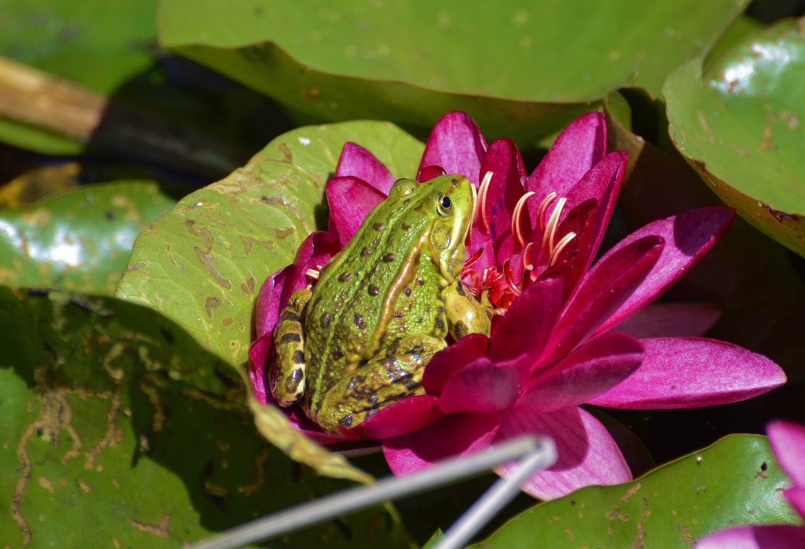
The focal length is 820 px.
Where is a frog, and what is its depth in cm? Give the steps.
Location: (380, 307)
Edge pixels: (305, 413), (469, 181)
Apparent size = sqrt((469 - 305)**2 + (413 - 181)**2) = 284 px
Actual size ~ 6.6 cm
Distance from the camera = focal length * actual size / apparent size = 820 * 6.6 / 284 = 19.1 cm
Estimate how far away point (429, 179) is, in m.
0.21
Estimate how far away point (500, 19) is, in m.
0.26
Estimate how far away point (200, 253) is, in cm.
18.6
